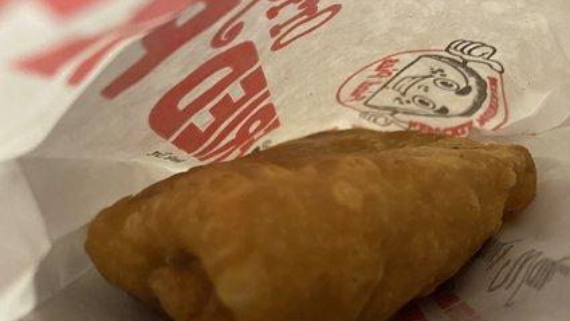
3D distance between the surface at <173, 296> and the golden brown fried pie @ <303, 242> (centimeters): 3.6
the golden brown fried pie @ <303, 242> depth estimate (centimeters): 28.5
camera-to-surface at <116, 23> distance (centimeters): 26.0
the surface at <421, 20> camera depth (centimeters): 34.8
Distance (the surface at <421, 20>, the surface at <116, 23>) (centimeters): 11.5
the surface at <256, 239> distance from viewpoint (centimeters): 28.0
